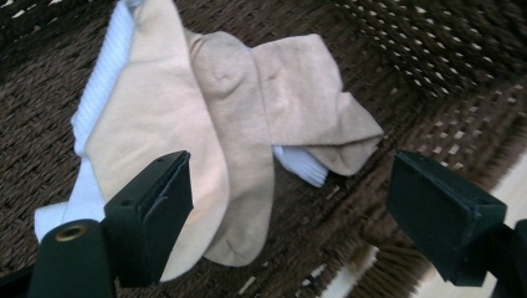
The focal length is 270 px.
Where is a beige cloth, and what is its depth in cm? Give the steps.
Pixel: (231, 103)
Opposite edges: (106, 197), (321, 42)
Apparent size = sqrt((321 - 106)**2 + (197 - 42)**2) = 265 px
True size ~ 18.0 cm
Distance = focal length * true size / apparent size = 270 * 18.0 / 265 = 18.3 cm
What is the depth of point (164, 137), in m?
0.17
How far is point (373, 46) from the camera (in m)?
0.24
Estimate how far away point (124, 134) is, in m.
0.17
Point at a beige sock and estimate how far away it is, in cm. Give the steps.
Pixel: (154, 123)
Opposite edges: (91, 161), (212, 122)
Apparent size = sqrt((212 - 91)**2 + (161 - 122)**2) = 127 px
True size ~ 7.7 cm
Distance = focal length * true size / apparent size = 270 * 7.7 / 127 = 16.4 cm
